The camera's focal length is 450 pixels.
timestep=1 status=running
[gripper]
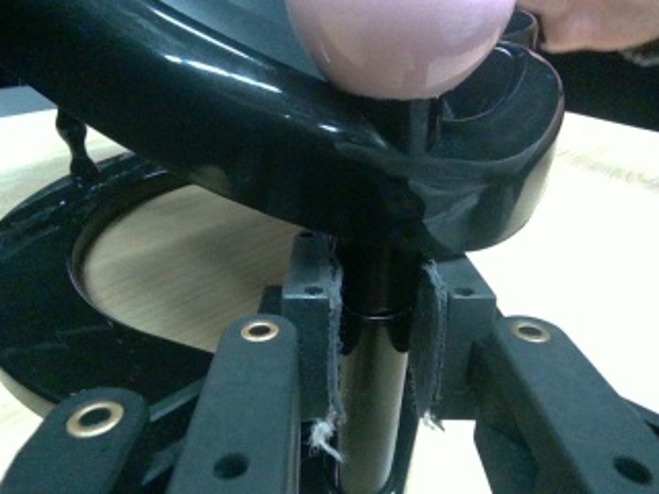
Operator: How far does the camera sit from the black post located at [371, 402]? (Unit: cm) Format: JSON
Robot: {"answer_cm": 10}
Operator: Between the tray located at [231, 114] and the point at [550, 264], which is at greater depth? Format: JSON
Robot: {"answer": "point at [550, 264]"}
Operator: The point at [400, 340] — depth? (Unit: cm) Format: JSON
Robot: {"answer_cm": 9}
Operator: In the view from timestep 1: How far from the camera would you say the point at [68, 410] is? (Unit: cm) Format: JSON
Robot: {"answer_cm": 6}
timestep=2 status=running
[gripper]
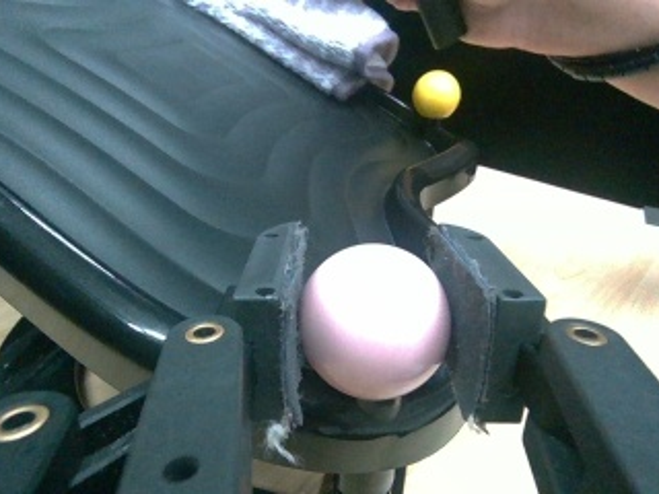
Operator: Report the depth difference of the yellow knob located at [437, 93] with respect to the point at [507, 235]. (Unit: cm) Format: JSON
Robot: {"answer_cm": -10}
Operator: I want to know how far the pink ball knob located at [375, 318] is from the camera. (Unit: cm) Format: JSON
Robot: {"answer_cm": 9}
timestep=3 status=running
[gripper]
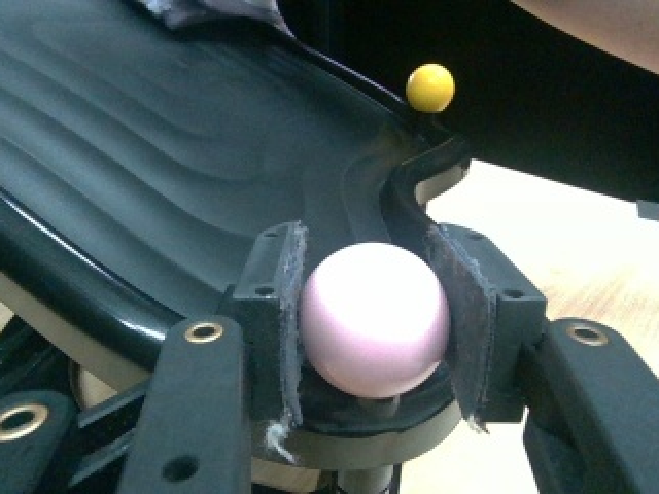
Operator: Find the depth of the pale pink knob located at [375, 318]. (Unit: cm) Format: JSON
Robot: {"answer_cm": 9}
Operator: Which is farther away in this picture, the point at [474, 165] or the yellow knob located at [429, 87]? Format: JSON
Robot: {"answer": "point at [474, 165]"}
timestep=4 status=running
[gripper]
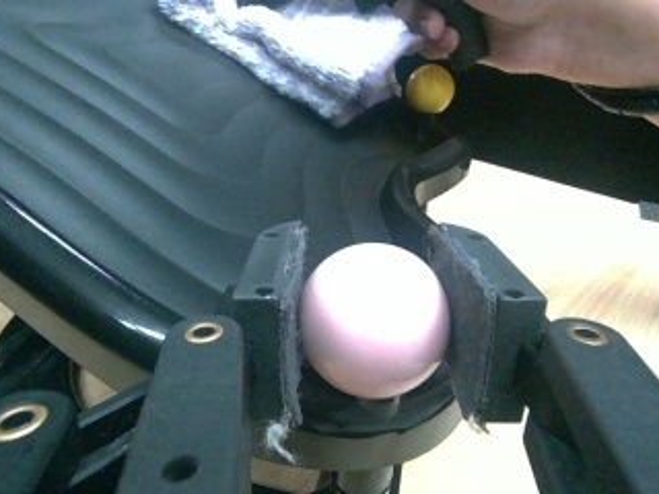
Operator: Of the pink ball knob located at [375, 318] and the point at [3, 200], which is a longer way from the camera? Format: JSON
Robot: {"answer": "point at [3, 200]"}
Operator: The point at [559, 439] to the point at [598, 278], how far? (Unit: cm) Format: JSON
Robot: {"answer_cm": 32}
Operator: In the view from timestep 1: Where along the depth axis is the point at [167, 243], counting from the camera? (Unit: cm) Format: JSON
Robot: {"answer_cm": 24}
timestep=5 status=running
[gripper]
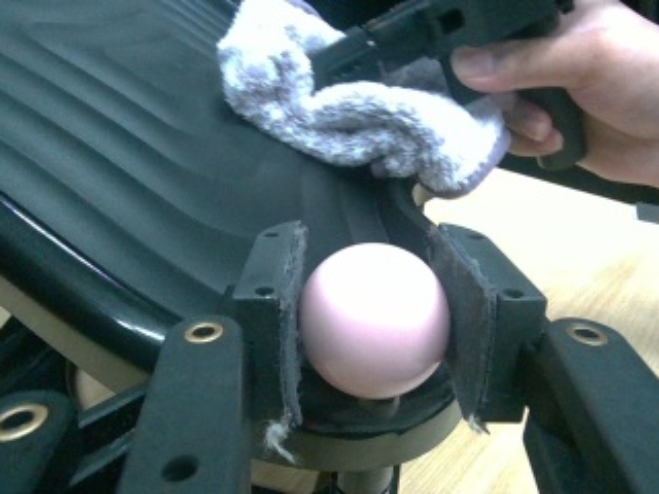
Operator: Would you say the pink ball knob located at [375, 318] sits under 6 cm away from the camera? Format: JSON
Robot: {"answer": false}
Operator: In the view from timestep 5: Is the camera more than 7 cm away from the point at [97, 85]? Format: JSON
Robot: {"answer": true}
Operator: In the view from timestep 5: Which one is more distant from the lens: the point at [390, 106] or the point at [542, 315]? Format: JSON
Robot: {"answer": "point at [390, 106]"}
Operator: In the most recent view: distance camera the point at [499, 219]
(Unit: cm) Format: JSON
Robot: {"answer_cm": 42}
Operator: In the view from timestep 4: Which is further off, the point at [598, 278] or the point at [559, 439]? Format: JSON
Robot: {"answer": "point at [598, 278]"}
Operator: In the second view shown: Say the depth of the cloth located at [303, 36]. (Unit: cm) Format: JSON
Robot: {"answer_cm": 29}
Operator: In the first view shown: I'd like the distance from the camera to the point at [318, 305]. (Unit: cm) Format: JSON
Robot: {"answer_cm": 8}
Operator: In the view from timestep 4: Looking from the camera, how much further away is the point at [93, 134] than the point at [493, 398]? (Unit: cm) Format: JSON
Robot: {"answer_cm": 8}
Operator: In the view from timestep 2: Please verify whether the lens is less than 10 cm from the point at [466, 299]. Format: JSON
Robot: {"answer": true}
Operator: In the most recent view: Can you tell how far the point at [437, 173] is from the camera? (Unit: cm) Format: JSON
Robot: {"answer_cm": 20}
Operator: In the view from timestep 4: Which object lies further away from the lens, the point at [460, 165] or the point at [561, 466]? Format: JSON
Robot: {"answer": "point at [460, 165]"}
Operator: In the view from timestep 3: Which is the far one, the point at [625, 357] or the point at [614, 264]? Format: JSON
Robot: {"answer": "point at [614, 264]"}
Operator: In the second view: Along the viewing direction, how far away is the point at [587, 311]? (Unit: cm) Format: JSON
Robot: {"answer_cm": 31}
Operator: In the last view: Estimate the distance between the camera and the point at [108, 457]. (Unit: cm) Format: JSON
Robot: {"answer_cm": 6}
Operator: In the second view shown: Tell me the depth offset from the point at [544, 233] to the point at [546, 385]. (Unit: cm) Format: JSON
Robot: {"answer_cm": -34}
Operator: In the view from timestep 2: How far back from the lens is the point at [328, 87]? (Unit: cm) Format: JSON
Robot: {"answer_cm": 29}
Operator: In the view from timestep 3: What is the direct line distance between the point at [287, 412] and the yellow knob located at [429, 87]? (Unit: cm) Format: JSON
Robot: {"answer_cm": 27}
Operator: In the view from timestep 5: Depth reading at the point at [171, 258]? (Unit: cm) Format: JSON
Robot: {"answer_cm": 13}
